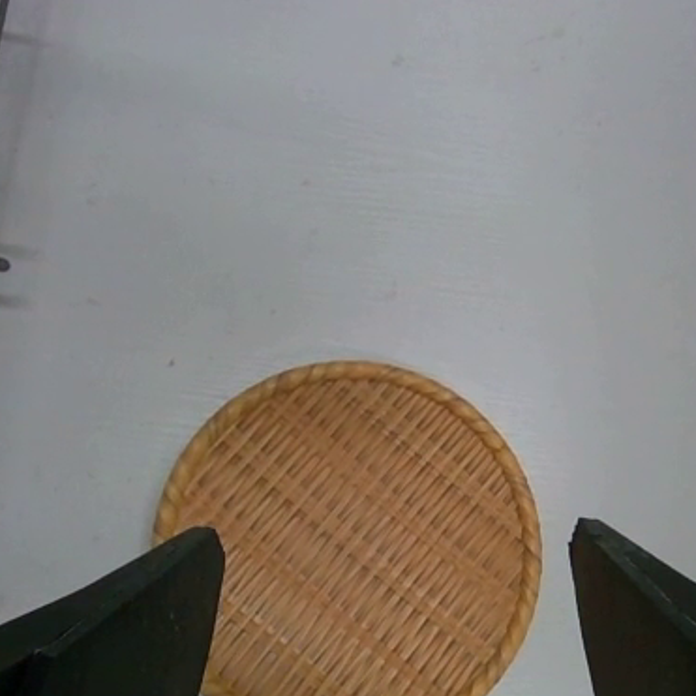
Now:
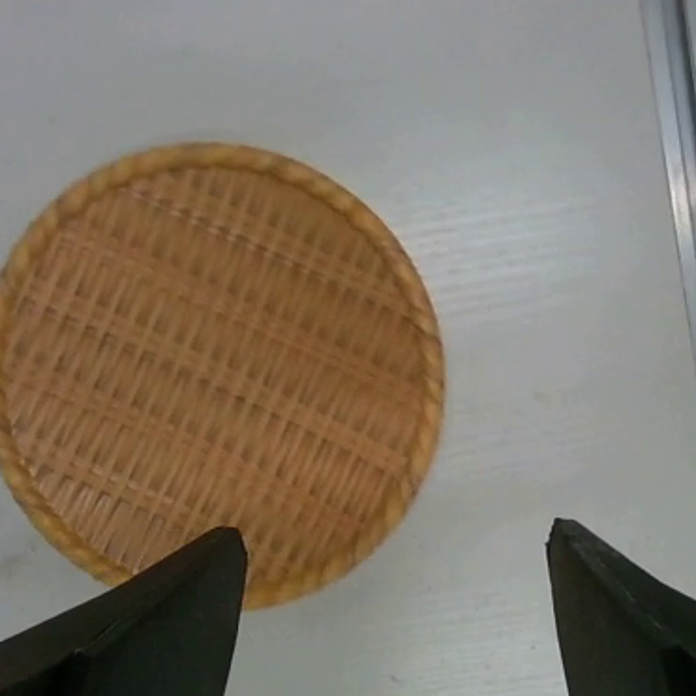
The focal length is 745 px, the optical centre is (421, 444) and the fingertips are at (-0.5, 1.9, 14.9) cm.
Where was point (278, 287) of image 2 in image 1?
[422, 489]
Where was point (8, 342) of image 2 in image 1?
[196, 473]
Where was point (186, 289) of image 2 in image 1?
[348, 470]
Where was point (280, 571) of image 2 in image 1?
out of view
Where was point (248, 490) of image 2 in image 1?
[354, 647]
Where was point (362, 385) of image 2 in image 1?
[469, 582]
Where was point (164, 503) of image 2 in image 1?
[279, 642]
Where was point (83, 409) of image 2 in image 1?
[235, 544]
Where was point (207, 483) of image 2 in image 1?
[320, 633]
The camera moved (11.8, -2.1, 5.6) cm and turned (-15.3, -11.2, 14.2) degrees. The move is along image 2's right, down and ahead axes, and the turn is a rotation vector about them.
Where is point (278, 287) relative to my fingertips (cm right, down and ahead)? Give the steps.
Match in image 1: (422, 489)
Lens distortion: small
With the camera's turn undone = (422, 489) rotated by (15.3, 11.2, -14.2) degrees = (557, 268)
Shift in x = 557 - 278 = 279 px
Pixels from centre = 557 - 421 = 136 px
Depth = (focal length * move right - pixels from centre * move ahead) / shift = (745 * 11.8 - 136 * 5.6) / 279 = (8791 - 761.6) / 279 = 8029.4 / 279 = 28.8 cm
Right of the camera = (x - centre x) * depth / focal length = (278 - 421) * 28.8 / 745 = -5.5 cm
Down from the camera = (y - centre y) * depth / focal length = (287 - 444) * 28.8 / 745 = -6.1 cm
From the fingertips = (right, down, depth) - fingertips = (-5.5, -6.1, 28.8) - (-0.5, 1.9, 14.9) = (-5.0, -8.0, 13.9) cm
Between the fingers? no
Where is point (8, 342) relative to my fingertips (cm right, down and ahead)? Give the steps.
Match in image 1: (196, 473)
Lens distortion: small
With the camera's turn undone = (196, 473) rotated by (15.3, 11.2, -14.2) degrees = (334, 311)
Shift in x = 334 - 8 = 326 px
Pixels from centre = 334 - 421 = -87 px
Depth = (focal length * move right - pixels from centre * move ahead) / shift = (745 * 11.8 - (-87) * 5.6) / 326 = (8791 - (-487.2)) / 326 = 9278.2 / 326 = 28.5 cm
Right of the camera: about -16.0 cm
Down from the camera: about -4.0 cm
From the fingertips = (right, down, depth) - fingertips = (-16.0, -4.0, 28.5) - (-0.5, 1.9, 14.9) = (-15.5, -5.9, 13.6) cm
Between the fingers? no
